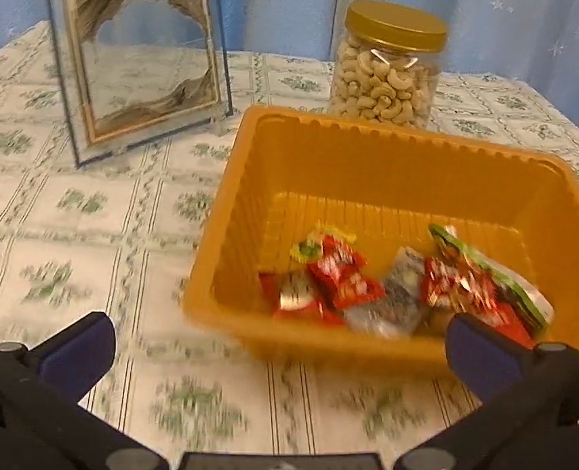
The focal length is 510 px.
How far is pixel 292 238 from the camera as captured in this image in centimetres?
37.5

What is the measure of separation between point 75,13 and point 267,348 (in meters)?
0.29

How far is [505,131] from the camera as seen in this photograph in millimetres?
570

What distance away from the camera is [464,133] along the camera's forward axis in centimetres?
55.1

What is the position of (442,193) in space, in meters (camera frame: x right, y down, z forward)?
(0.125, -0.033, 0.402)

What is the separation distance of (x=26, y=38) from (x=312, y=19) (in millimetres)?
401

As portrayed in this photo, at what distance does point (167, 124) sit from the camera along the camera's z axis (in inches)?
17.45

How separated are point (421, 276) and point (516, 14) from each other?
0.58 m

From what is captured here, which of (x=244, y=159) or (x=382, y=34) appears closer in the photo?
(x=244, y=159)

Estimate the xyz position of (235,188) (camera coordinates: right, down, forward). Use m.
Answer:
(-0.033, -0.028, 0.308)

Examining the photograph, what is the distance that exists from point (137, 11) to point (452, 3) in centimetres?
52.3

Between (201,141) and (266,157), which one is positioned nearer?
(266,157)

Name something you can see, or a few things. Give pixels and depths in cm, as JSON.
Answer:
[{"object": "orange plastic tray", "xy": [403, 345], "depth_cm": 23.8}]

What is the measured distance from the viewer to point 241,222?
314 mm

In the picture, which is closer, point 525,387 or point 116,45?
point 525,387

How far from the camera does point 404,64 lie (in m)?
0.41

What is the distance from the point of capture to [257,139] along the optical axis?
0.36 m

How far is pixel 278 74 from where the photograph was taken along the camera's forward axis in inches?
24.38
